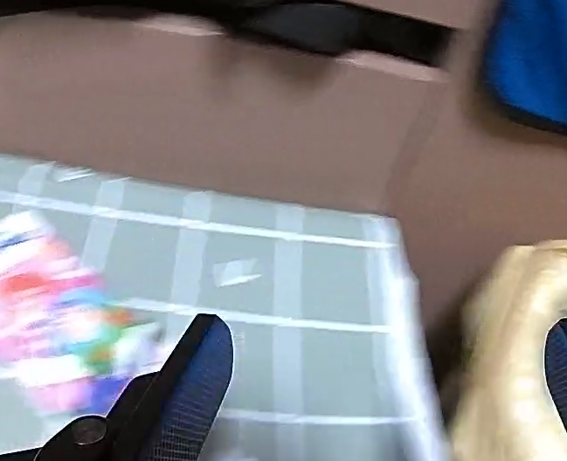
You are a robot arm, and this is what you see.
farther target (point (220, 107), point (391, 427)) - Point (220, 107).
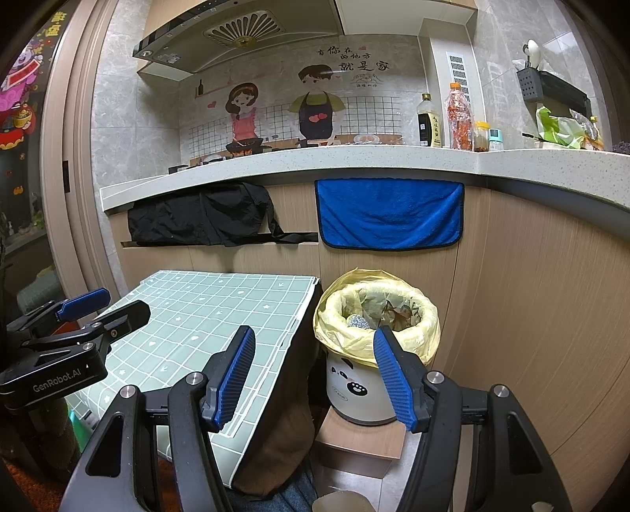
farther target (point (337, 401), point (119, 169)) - Point (119, 169).
